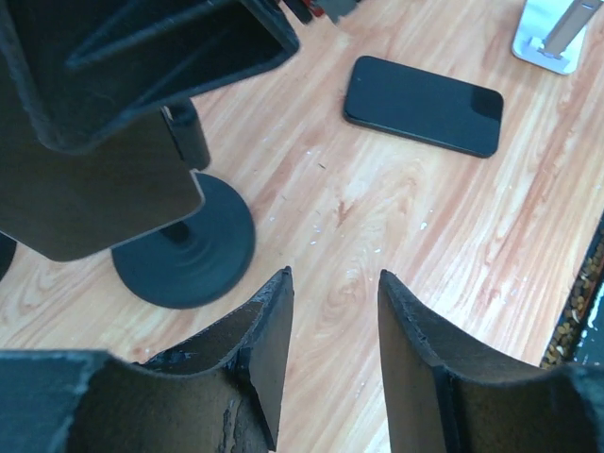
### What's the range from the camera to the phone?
37.9 cm

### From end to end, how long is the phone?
14.5 cm

